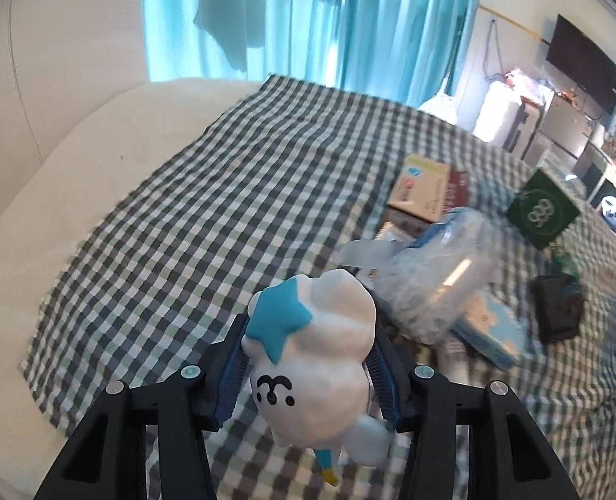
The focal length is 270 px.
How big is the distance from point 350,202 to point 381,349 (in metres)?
0.191

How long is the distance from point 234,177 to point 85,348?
22.9 centimetres

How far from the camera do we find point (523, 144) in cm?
113.4

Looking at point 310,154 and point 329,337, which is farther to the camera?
point 310,154

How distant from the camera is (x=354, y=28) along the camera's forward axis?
56.00 inches

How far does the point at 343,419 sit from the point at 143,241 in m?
0.235

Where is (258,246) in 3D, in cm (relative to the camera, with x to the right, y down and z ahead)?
(-4.3, -0.3, 22.9)

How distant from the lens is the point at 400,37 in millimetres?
1363

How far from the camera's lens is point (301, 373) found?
7.2 centimetres

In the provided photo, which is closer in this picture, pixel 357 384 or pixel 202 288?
pixel 357 384

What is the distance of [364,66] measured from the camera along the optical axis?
5.361ft

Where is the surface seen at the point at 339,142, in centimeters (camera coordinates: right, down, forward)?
(4.1, -14.0, 32.6)

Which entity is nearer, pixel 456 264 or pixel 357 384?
pixel 357 384

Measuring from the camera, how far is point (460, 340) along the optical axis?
0.574ft

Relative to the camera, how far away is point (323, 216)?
0.248 meters

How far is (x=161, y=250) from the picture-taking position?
0.218 m

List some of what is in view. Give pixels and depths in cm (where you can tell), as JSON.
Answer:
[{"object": "green box", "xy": [542, 213]}, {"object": "blue tissue pack", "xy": [490, 330], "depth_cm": 16.3}, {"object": "tan box", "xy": [425, 187], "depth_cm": 23.7}, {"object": "checked tablecloth", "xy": [212, 217], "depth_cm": 24.3}, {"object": "white plush toy", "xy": [316, 360], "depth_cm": 7.4}]
